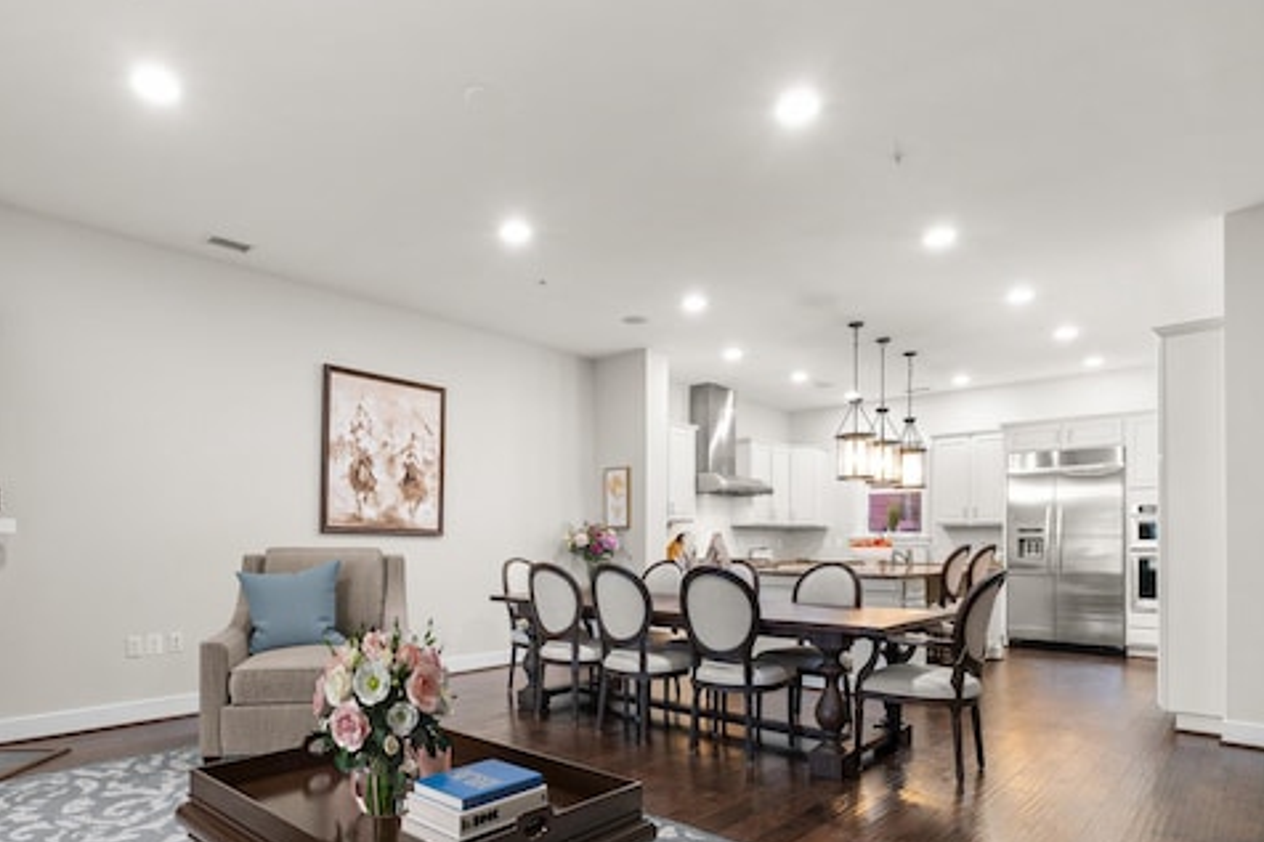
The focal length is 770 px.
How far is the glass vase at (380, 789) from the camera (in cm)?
181.4
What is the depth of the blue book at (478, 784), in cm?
171.2
